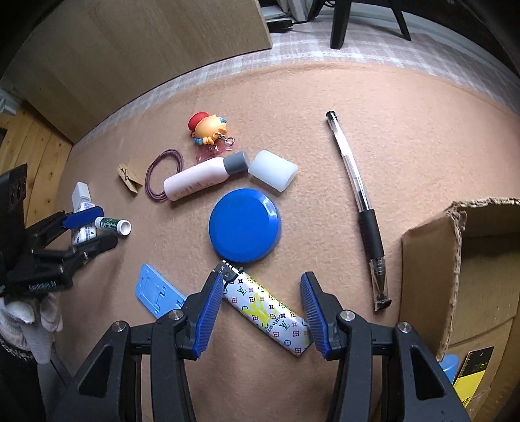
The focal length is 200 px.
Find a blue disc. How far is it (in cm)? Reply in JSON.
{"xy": [244, 220], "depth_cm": 13.1}
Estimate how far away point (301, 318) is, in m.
0.12
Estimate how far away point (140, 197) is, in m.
0.18
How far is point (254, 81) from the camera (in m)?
0.17
